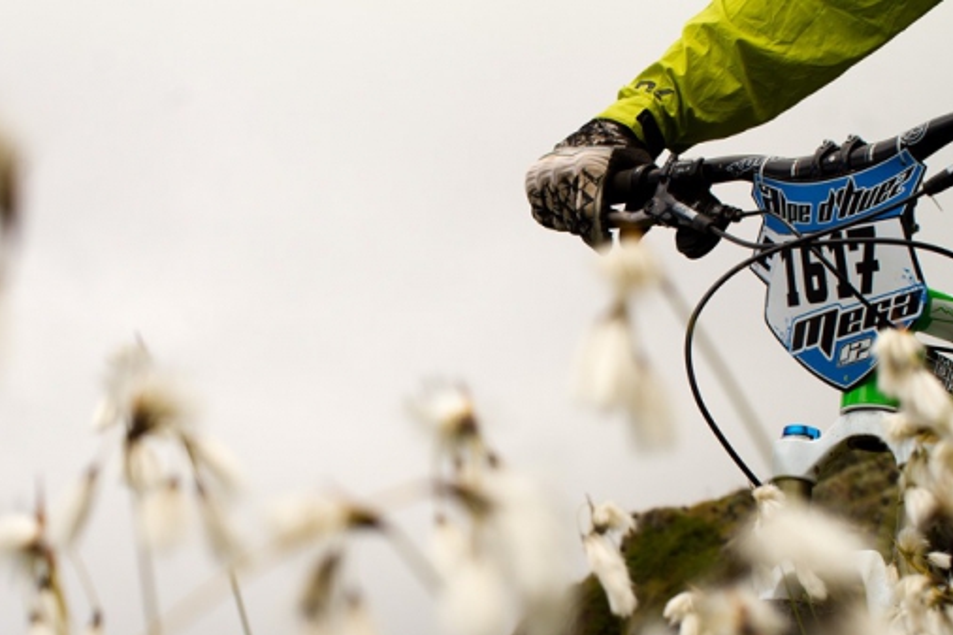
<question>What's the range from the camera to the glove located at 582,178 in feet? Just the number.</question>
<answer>5.4</answer>
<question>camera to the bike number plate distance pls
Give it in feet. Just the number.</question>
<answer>5.5</answer>
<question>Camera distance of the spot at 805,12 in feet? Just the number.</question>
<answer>5.7</answer>
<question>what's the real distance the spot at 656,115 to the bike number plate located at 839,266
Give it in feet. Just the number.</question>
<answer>0.8</answer>
